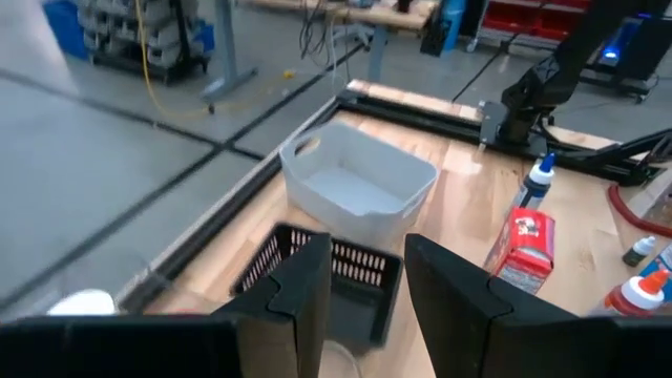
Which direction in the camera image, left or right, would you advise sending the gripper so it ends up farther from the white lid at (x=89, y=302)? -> right
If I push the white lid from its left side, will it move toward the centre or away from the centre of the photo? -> toward the centre
